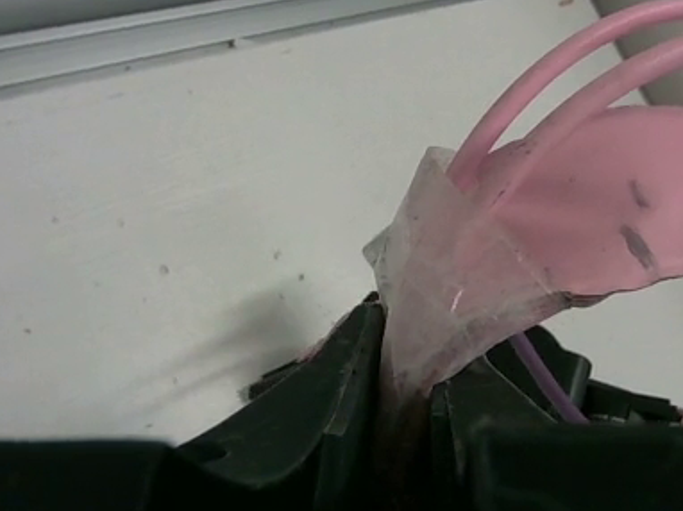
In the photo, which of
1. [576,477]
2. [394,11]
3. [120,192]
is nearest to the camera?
[576,477]

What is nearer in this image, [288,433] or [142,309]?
[288,433]

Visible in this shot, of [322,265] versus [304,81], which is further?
[304,81]

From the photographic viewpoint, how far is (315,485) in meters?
0.07

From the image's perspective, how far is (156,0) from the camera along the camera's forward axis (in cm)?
62.0

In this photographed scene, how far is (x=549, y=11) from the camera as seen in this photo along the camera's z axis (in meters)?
0.81

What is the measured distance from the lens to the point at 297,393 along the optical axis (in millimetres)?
98

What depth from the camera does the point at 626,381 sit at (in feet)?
2.25

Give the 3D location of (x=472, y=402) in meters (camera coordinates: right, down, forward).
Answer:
(0.017, 0.019, 0.090)

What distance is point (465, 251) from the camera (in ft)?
0.36

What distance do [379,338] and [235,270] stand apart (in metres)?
0.44

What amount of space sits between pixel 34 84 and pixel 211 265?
0.19 meters

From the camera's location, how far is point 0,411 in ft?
1.54

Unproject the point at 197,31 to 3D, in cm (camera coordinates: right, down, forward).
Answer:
(-12.5, -19.6, 62.3)

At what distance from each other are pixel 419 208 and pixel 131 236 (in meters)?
0.44

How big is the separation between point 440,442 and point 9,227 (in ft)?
1.60

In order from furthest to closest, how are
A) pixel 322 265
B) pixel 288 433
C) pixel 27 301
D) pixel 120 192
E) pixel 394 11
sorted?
pixel 394 11 > pixel 322 265 > pixel 120 192 > pixel 27 301 > pixel 288 433

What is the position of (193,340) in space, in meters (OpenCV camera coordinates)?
(-0.107, 0.061, 0.529)

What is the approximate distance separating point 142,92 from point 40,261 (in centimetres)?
15.8

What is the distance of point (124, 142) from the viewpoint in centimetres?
55.3

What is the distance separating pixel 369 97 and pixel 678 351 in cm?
43.2

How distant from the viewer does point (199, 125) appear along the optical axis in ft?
1.91

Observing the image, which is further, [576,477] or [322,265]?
[322,265]
